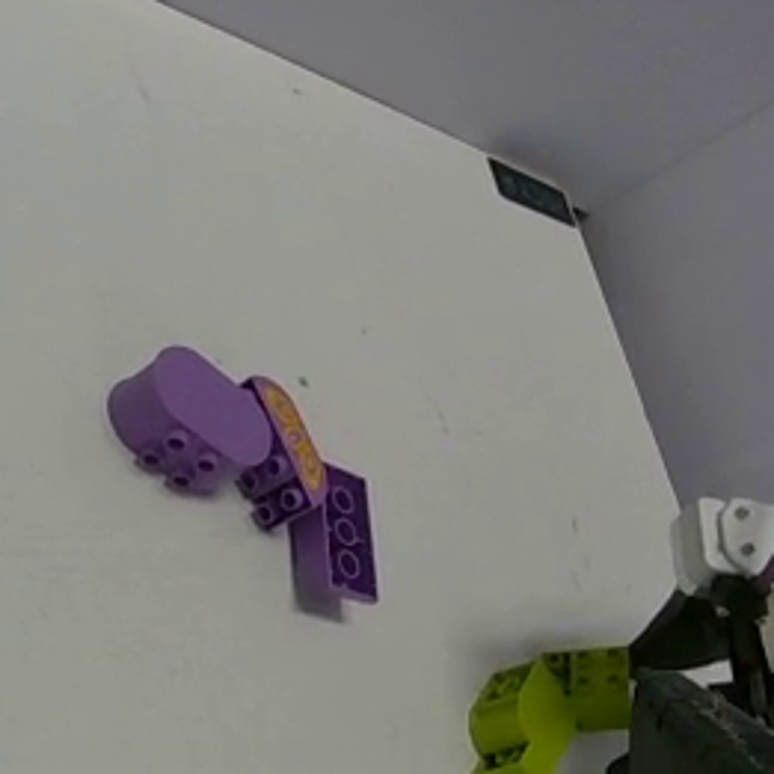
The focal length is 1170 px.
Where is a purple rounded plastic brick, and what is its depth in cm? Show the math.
Position in the image: (191, 425)
Opposite edges: (147, 366), (232, 476)
Apparent span = sqrt((232 - 147)^2 + (476 - 366)^2) = 139 px
True span: about 5.6 cm
Distance from the camera = focal length * true span / apparent span = 1170 * 5.6 / 139 = 47.1 cm
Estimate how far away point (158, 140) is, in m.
0.57
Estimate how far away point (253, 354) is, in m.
0.56
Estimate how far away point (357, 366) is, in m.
0.62
